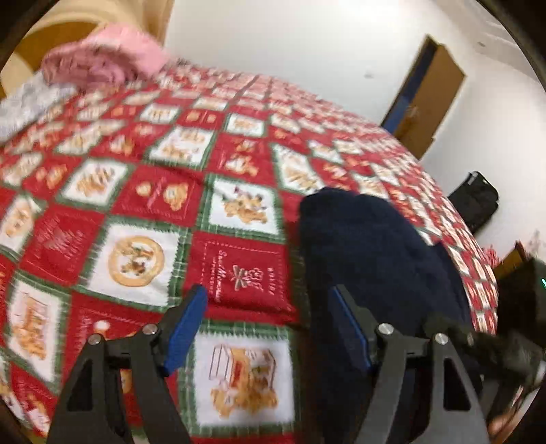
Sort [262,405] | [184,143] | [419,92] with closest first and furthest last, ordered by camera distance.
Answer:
[262,405] → [184,143] → [419,92]

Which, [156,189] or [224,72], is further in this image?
[224,72]

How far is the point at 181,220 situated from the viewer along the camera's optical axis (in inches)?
7.54

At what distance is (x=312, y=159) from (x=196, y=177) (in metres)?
0.248

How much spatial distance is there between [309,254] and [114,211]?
19.7 cm

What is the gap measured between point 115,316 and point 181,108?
44.2cm

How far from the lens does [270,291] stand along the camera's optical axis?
0.174 m

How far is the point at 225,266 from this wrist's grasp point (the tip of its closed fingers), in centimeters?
5.7

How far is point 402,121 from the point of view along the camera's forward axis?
1773 mm

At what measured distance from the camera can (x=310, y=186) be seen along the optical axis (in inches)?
12.29

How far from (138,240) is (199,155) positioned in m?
0.165

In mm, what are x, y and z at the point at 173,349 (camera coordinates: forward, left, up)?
(66, 36, -45)

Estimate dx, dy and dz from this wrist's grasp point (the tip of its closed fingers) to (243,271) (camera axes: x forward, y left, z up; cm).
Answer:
(4.7, 2.0, 0.1)

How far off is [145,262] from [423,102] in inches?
110.18

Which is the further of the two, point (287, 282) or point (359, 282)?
point (287, 282)

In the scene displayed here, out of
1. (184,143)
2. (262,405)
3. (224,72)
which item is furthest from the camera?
(224,72)

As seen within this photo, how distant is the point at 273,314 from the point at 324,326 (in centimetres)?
4.4

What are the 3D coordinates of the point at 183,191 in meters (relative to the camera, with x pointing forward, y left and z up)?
(0.218, 0.093, 0.046)

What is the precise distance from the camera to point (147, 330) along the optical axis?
0.225 ft

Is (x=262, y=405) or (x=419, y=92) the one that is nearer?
(x=262, y=405)

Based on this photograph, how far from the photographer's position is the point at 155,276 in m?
0.148

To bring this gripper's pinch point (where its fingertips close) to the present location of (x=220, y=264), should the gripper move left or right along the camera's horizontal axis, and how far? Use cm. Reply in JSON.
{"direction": "left", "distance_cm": 4.0}

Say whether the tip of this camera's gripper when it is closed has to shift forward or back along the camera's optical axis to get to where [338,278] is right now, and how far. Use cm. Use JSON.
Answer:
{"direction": "forward", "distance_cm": 2.4}

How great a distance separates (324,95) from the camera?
1764mm

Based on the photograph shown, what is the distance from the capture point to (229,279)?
16.8 centimetres

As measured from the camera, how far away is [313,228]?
0.194m

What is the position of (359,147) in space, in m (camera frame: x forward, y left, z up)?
(0.567, -0.288, 0.266)
